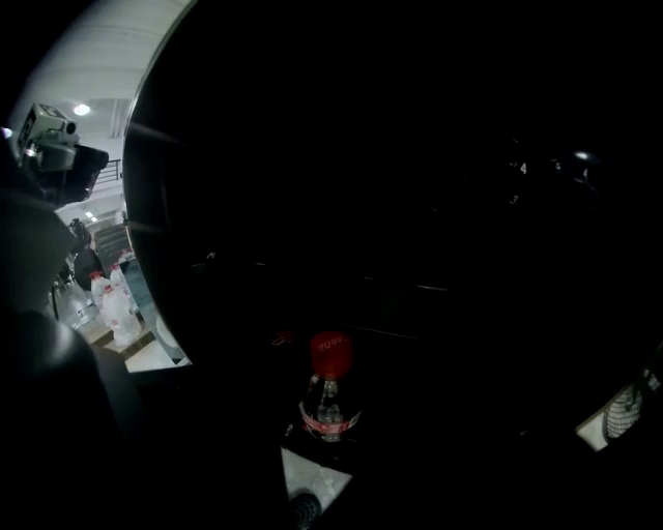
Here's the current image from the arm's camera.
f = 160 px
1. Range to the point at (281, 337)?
Approximately 16.6 cm.
